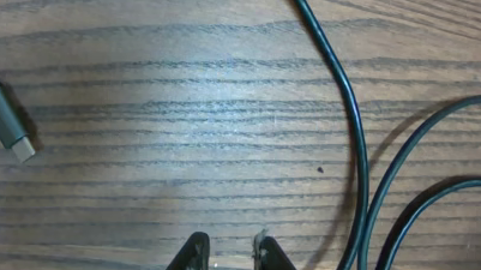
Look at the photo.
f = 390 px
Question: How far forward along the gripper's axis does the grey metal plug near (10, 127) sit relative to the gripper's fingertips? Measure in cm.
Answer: 5.2

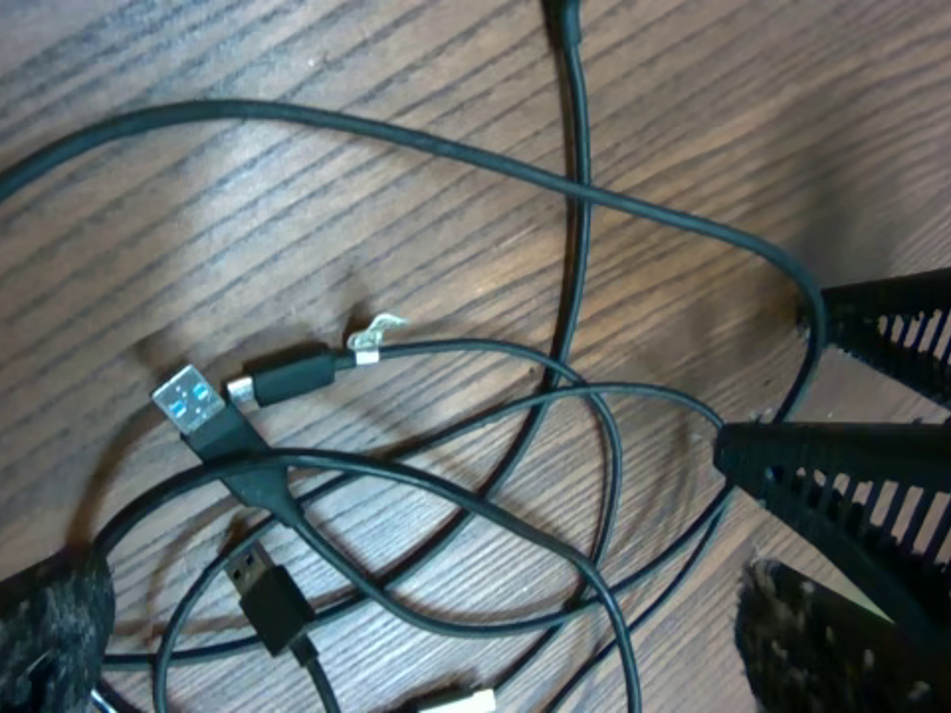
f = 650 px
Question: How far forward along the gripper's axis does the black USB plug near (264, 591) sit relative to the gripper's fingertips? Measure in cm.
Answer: 5.2

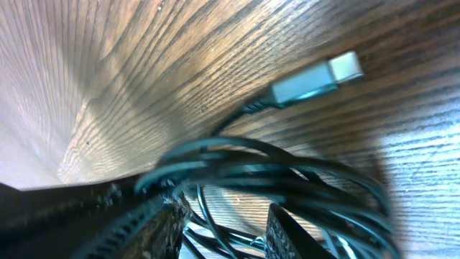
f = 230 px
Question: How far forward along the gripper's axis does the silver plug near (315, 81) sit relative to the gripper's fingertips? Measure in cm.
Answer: 1.0

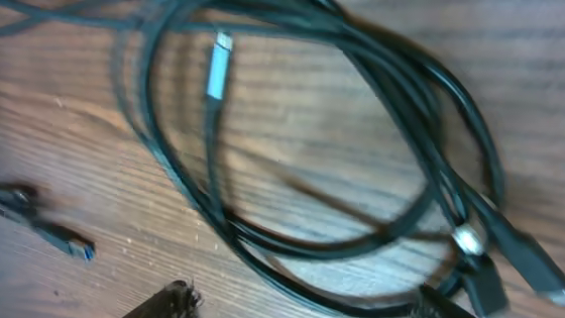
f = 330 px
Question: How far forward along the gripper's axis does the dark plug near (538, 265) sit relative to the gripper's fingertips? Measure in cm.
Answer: 1.4

